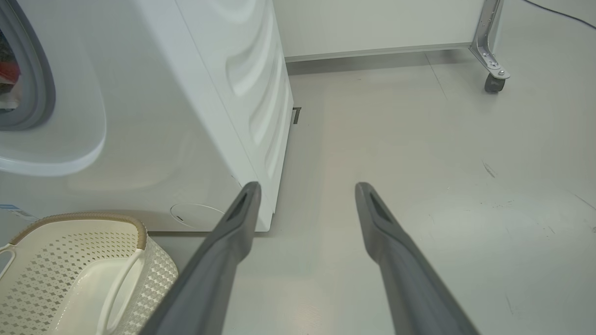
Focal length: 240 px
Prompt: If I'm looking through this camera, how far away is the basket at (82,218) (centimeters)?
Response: Roughly 39.4 centimeters from the viewpoint.

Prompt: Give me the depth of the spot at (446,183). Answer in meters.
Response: It's roughly 0.500 meters from the lens.

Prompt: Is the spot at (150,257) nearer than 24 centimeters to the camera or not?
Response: No

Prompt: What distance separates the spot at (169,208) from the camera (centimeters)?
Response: Depth: 40.5 centimeters.

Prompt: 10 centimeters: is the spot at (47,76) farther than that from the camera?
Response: Yes

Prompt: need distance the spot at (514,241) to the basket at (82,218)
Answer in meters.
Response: Just about 0.743 meters.

